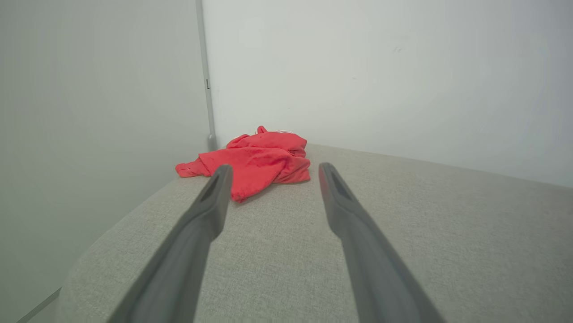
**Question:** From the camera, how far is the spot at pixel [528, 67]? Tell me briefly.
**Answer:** The spot at pixel [528, 67] has a depth from the camera of 54.0 centimeters.

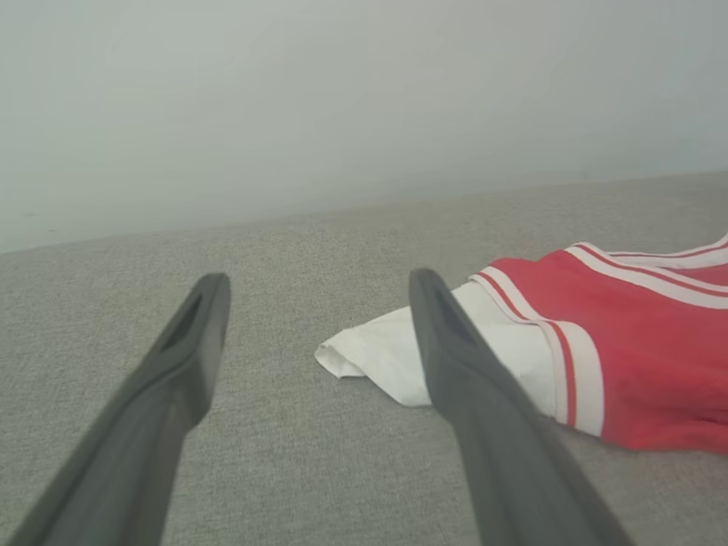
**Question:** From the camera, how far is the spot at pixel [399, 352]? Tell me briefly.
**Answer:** The spot at pixel [399, 352] has a depth from the camera of 24.1 centimeters.

